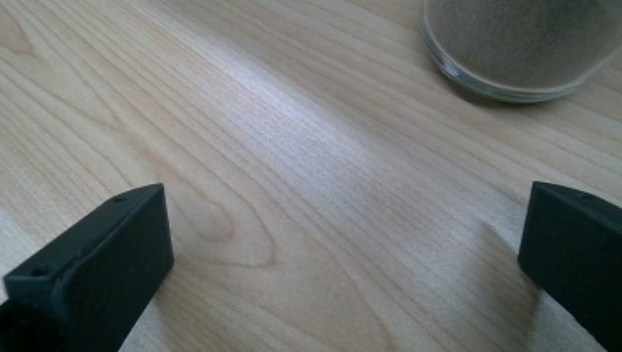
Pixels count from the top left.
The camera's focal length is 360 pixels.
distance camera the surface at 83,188 8.0 centimeters.
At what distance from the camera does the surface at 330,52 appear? 9.8 centimeters.
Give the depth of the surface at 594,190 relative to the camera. 8.1 centimeters.
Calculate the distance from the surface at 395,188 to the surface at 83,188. 7.0 centimeters.
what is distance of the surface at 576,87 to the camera 8.5 centimeters.
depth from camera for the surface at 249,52 9.8 centimeters.
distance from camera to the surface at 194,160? 8.3 centimeters.
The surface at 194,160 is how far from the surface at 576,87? 9.2 centimeters.
